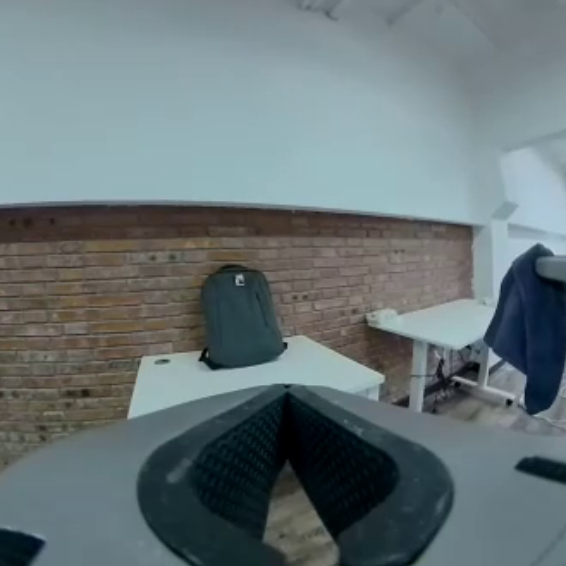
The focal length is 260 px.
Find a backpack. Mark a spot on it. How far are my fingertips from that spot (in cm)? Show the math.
Where the fingertips would meet: at (295, 380), depth ~ 11.0 cm
Backpack: at (238, 308), depth ~ 100.3 cm
Ahead = object depth - fingertip depth = 100.3 - 11.0 = 89.3 cm
Right of the fingertips ~ -16.6 cm
Down from the fingertips ~ 13.2 cm
Distance = sqrt(ahead**2 + right**2 + down**2) = sqrt(89.3**2 + (-16.6)**2 + 13.2**2) = 91.8 cm
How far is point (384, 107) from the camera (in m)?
1.43
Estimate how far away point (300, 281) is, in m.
1.36
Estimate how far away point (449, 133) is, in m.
1.73
